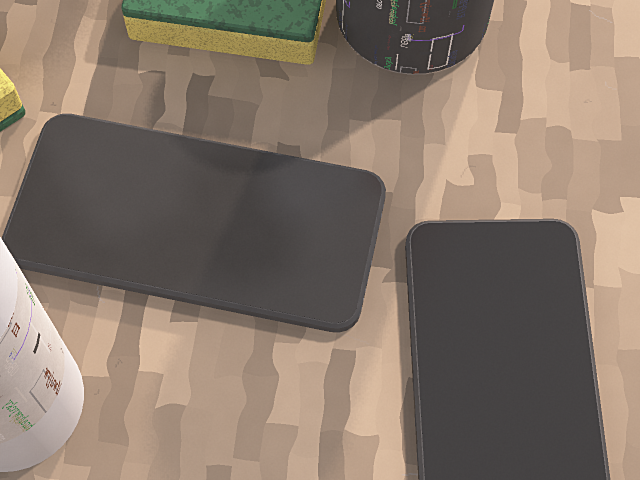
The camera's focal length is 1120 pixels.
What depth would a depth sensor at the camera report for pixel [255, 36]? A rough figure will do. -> 52 cm.
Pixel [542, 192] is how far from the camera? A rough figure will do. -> 50 cm.
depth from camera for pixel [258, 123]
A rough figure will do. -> 52 cm.
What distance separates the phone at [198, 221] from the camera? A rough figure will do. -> 49 cm.
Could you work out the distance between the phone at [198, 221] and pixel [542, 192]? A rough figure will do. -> 15 cm.
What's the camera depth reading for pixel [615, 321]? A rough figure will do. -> 48 cm.
